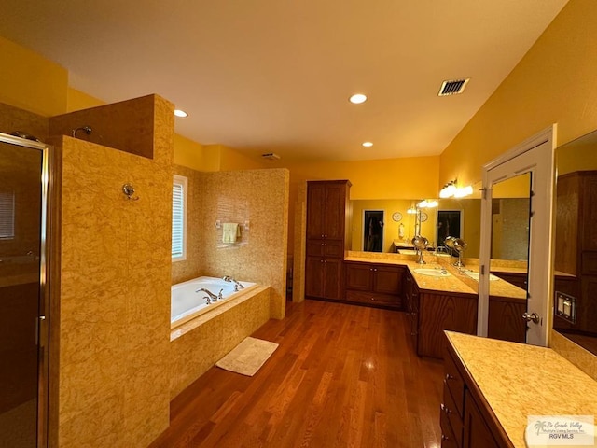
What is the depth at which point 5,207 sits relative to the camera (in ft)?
4.43

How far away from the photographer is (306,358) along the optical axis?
95.6 inches

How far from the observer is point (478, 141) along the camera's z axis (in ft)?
7.88

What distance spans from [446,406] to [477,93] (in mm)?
2550

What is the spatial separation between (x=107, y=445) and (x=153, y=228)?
1254 millimetres

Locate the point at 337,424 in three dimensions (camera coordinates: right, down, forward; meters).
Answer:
(0.28, 1.46, 1.66)

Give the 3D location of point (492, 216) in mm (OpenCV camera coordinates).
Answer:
(1713, -70, 2004)

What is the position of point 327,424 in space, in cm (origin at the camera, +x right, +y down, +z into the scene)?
(21, 146, 165)

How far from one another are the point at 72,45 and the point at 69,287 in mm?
1776

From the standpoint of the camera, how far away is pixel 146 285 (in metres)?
1.47

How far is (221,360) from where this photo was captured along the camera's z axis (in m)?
2.36

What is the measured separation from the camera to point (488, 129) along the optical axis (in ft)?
7.11

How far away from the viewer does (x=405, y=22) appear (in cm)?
140

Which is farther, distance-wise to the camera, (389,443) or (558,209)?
(389,443)

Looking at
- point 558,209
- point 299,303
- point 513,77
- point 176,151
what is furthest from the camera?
point 299,303

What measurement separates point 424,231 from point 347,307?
6.18 feet

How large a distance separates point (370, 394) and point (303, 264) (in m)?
2.49

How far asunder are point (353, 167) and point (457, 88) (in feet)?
8.25

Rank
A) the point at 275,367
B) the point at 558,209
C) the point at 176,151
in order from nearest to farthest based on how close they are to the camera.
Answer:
the point at 558,209 < the point at 275,367 < the point at 176,151

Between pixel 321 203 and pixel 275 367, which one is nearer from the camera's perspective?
pixel 275 367

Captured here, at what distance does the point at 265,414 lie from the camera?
5.63 ft

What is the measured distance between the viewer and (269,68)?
73.4 inches

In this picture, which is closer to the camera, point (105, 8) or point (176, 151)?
point (105, 8)
